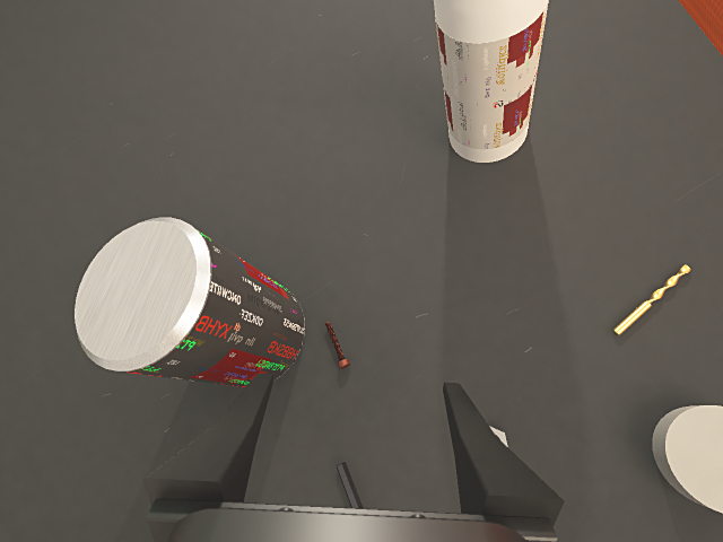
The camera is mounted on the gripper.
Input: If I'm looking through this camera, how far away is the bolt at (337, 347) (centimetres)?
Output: Approx. 25 cm
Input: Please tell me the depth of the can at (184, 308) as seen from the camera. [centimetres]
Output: Approx. 16 cm
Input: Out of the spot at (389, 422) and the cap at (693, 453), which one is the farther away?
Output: The spot at (389, 422)
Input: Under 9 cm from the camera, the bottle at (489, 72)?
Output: No
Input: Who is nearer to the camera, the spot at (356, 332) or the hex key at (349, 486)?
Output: The hex key at (349, 486)
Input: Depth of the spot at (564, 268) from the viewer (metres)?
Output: Approx. 0.23 m
